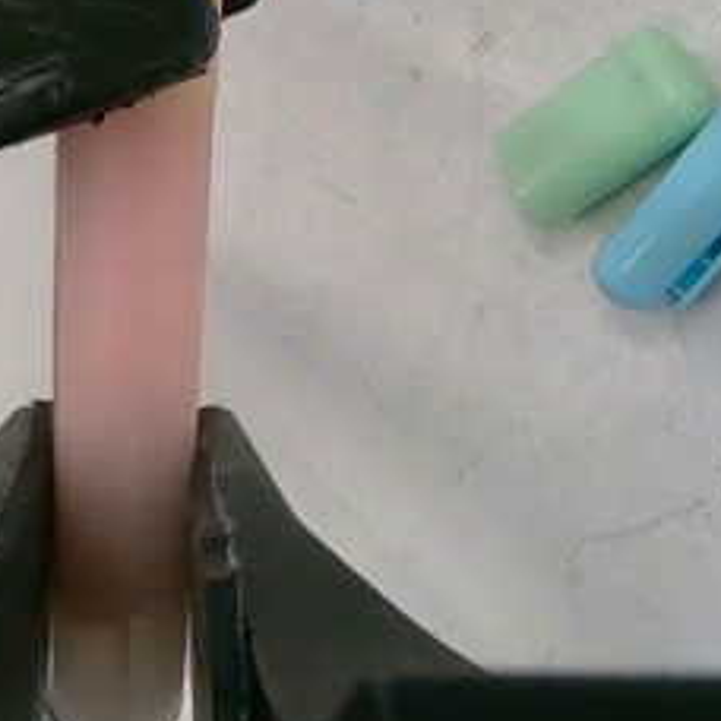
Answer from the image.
distance camera to the green highlighter (mm) ... 229
required jaw opening for the green highlighter (mm) ... 23
the green highlighter tip-to-tip length (mm) ... 42
